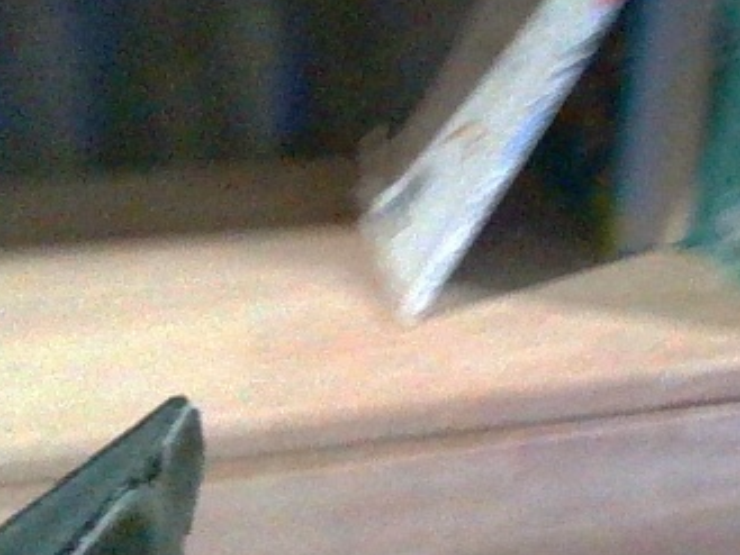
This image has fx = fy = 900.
Q1. Give the depth of pixel <115, 497> relative to the camera.
A1. About 85 mm.

Q2. How far does the camera sit from pixel <316, 410>?
A2. Somewhere near 324 mm.

Q3. What's the distance to pixel <316, 308> from the camera position?
A3. Roughly 382 mm.

Q4. how far is pixel <639, 82> from pixel <115, 497> in real life
A4. Roughly 326 mm in a straight line.

Q5. I'd like the distance from the camera to pixel <732, 353>.
A5. The camera is 334 mm from pixel <732, 353>.

Q6. what depth is pixel <459, 394> at
A6. Around 327 mm.

Q7. Let me know the depth of pixel <639, 82>.
A7. 364 mm from the camera.

